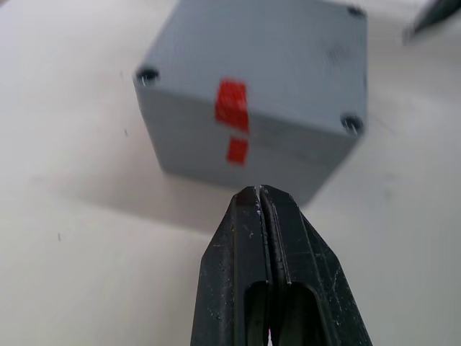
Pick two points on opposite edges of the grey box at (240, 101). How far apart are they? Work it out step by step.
True size ≈ 7.6 cm
Opposite edges: (138, 101), (366, 101)
Apparent size = 366 − 138 = 228 px
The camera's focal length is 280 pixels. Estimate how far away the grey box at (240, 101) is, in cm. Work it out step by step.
Depth = focal length × true size / apparent size = 280 × 7.6 / 228 = 9.3 cm
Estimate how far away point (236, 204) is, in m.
0.084
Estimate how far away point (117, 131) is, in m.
0.144
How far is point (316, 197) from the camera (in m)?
0.135
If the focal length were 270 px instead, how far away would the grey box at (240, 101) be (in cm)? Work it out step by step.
Depth = focal length × true size / apparent size = 270 × 7.6 / 228 = 9.0 cm
